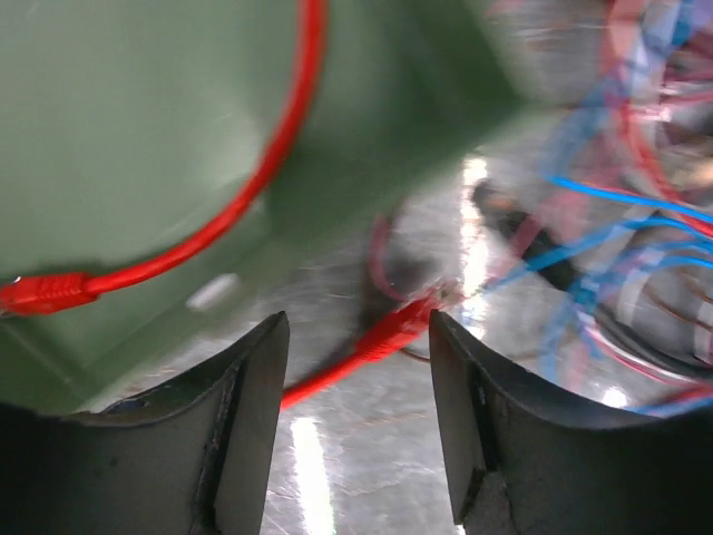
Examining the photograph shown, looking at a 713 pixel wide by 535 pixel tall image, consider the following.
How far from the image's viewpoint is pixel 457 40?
0.436 ft

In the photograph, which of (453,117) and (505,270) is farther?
(505,270)

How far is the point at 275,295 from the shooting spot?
0.164 meters

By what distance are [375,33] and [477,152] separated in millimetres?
50

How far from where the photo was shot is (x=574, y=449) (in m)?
0.046

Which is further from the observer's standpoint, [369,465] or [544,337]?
[369,465]

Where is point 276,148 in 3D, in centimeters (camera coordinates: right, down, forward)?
(-2.7, -3.8, 13.6)

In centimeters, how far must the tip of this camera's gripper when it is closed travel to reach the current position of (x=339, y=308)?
1.9

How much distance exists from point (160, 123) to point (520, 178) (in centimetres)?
12.1

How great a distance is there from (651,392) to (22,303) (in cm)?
24.4

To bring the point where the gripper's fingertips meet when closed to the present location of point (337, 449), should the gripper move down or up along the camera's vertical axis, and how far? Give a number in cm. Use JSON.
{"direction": "down", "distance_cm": 6.1}

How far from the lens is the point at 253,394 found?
94 millimetres

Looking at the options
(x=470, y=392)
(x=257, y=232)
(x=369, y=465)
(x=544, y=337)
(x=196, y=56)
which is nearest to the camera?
(x=470, y=392)

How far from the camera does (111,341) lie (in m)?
0.166

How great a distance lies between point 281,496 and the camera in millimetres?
199

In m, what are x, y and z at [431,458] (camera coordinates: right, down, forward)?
(0.031, 0.085, 0.195)

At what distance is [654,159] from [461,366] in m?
0.098

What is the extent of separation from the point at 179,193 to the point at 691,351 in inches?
8.05

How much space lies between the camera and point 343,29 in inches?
5.14

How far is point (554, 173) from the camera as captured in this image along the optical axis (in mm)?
150

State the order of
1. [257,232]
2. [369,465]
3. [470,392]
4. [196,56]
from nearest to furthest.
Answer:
[470,392], [196,56], [257,232], [369,465]

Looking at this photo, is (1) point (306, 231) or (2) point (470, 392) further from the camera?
(1) point (306, 231)

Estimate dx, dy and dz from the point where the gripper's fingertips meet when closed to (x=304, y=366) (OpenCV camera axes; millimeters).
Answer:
(-21, 20, 26)

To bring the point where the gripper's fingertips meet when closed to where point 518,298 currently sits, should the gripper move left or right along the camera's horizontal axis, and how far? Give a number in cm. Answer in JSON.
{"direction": "right", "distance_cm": 6.2}

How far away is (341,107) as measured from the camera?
0.138m

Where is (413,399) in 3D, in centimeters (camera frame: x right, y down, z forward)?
(2.1, 5.5, 18.3)

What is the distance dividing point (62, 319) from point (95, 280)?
0.096ft
